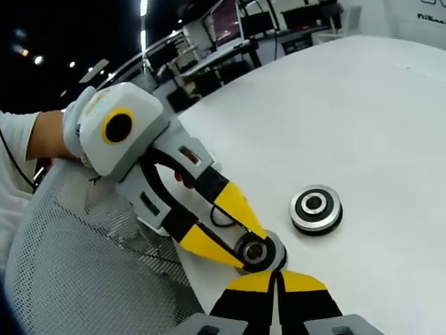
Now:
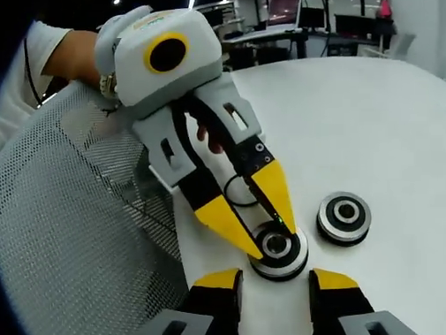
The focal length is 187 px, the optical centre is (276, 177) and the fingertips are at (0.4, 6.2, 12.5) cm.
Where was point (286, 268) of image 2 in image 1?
[268, 270]
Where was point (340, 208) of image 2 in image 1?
[307, 202]
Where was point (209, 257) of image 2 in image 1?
[211, 279]
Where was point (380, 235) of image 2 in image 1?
[354, 215]
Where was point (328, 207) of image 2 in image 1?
[297, 204]
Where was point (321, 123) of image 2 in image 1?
[281, 127]
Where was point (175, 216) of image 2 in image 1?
[177, 251]
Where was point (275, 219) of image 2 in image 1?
[247, 231]
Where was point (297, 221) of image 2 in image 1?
[267, 226]
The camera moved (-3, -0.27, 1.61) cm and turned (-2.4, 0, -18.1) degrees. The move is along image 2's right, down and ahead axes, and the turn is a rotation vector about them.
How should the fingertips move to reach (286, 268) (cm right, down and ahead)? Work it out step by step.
Match in image 1: (268, 270)
Lens distortion: too large to triangulate
Estimated depth ~ 10.9 cm
Right of the camera ~ 0.7 cm
Down from the camera ~ 5.8 cm
Offset = (right, down, depth) - fingertips = (0.7, 5.8, 10.9) - (0.4, 6.2, 12.5) = (0.3, -0.4, -1.6) cm
Is that point where the fingertips would close? yes
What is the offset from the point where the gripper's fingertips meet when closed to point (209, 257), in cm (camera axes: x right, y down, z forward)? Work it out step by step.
Match in image 1: (211, 279)
Lens distortion: too large to triangulate
Estimated depth ~ 13.1 cm
Right of the camera ~ -5.2 cm
Down from the camera ~ 6.3 cm
Offset = (right, down, depth) - fingertips = (-5.2, 6.3, 13.1) - (0.4, 6.2, 12.5) = (-5.6, 0.1, 0.6) cm
Is that point where the fingertips would close? no
